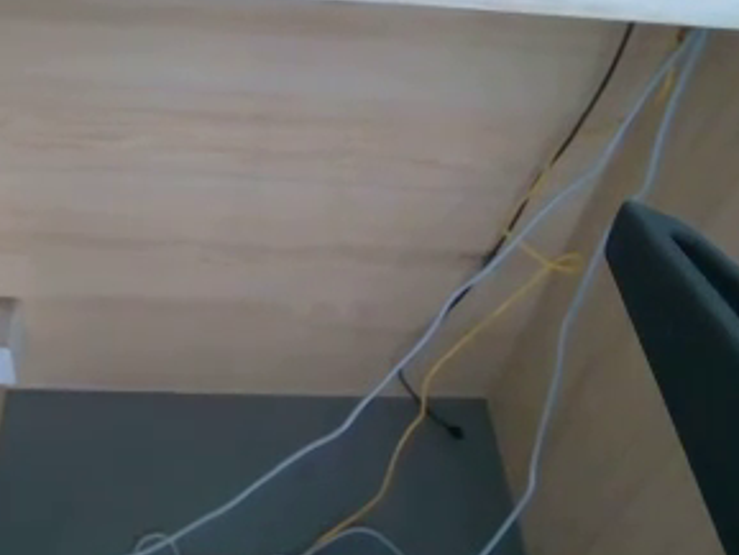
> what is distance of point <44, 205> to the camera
96.9 centimeters
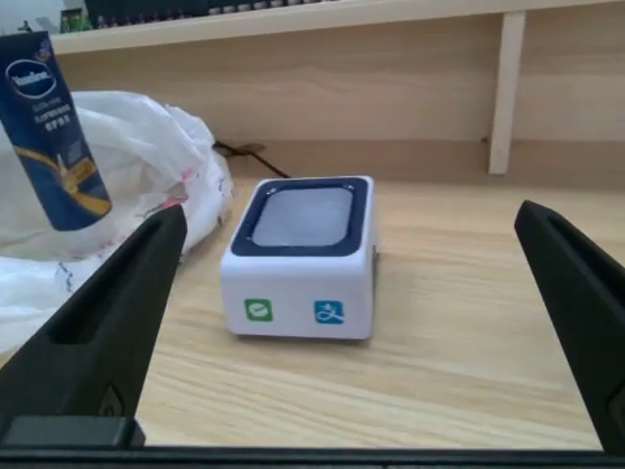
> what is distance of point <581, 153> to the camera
47.3 centimeters
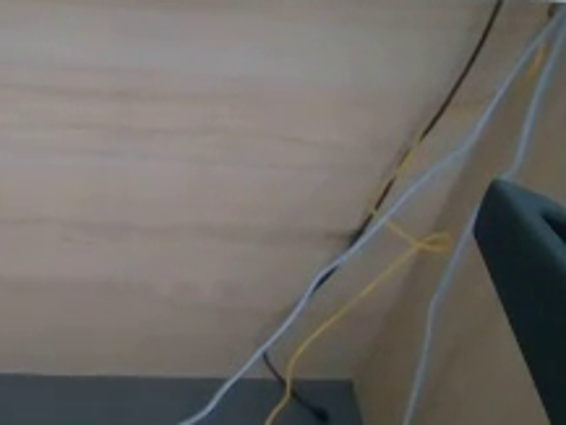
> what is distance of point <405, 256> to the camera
118.4 centimeters
